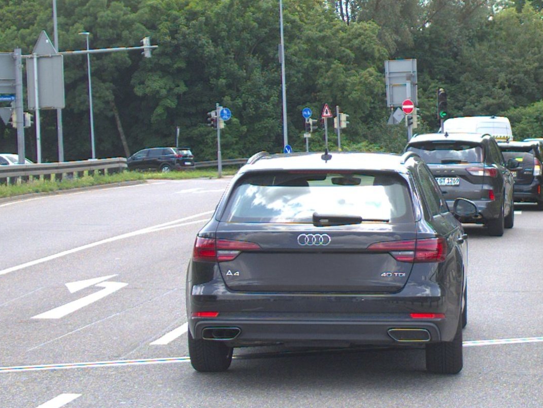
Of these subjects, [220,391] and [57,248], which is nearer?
[220,391]

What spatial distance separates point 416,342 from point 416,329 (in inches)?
3.2

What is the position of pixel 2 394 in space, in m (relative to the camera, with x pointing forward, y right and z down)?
(10.79, -1.65, 1.16)

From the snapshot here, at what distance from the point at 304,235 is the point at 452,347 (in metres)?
1.09

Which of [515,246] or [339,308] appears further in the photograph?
[515,246]

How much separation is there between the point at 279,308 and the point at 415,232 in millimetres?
921

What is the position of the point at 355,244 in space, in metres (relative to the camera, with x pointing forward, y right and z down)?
(10.29, 0.49, 0.23)

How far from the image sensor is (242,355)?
11.3 metres

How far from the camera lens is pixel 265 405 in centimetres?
1021

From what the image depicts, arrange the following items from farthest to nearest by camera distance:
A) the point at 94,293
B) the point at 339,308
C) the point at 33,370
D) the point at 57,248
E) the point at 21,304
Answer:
the point at 57,248 → the point at 94,293 → the point at 21,304 → the point at 33,370 → the point at 339,308

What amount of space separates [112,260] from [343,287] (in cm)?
1249

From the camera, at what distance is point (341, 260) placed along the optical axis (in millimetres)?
10322

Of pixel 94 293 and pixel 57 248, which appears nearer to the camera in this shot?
pixel 94 293

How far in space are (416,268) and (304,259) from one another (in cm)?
66

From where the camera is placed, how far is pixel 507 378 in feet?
37.5

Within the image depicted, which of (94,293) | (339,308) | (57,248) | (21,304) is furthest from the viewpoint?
(57,248)

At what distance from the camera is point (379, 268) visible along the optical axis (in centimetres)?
1034

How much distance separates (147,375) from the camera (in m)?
11.7

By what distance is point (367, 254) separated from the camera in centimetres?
1029

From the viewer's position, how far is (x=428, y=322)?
10229 mm

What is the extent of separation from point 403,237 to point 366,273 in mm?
309

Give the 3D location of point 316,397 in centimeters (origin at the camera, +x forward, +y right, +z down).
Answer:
(1054, 27, 115)

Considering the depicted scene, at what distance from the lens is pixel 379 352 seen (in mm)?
10254
